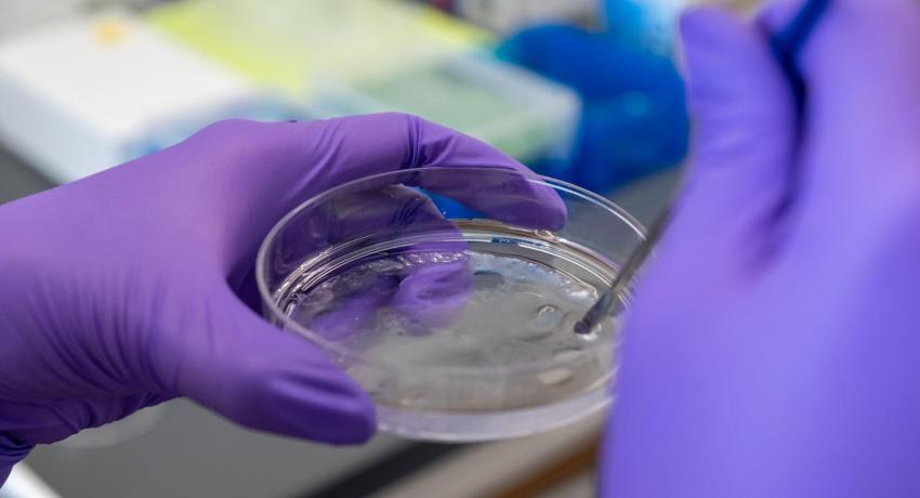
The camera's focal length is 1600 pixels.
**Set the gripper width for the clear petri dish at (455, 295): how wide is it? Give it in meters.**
0.086 m.

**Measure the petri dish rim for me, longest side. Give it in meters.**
0.085 m.

